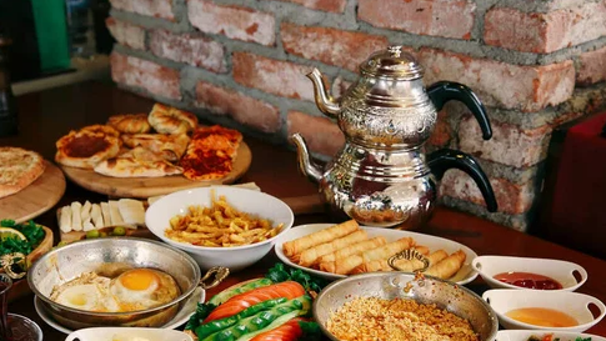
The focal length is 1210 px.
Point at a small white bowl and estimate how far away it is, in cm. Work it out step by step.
Pixel: (239, 204)
Opposite edges: (146, 219), (291, 226)
Apparent size = sqrt((291 - 146)^2 + (226 - 219)^2) = 145 px
True size ≈ 20.9 cm
Distance = focal length * true size / apparent size = 1210 * 20.9 / 145 = 174.4 cm
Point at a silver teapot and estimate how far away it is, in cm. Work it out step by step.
Pixel: (389, 144)
Opposite edges: (369, 224), (411, 56)
Apparent size = sqrt((411 - 369)^2 + (224 - 56)^2) = 173 px
True size ≈ 24.2 cm
Distance = focal length * true size / apparent size = 1210 * 24.2 / 173 = 169.3 cm
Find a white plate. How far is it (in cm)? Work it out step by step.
Pixel: (389, 236)
Opposite edges: (276, 241), (476, 254)
Apparent size = sqrt((476 - 276)^2 + (254 - 241)^2) = 200 px
True size ≈ 27.8 cm
Distance = focal length * true size / apparent size = 1210 * 27.8 / 200 = 168.2 cm
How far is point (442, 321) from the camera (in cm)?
148.8
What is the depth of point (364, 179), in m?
1.70
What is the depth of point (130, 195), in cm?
184.5
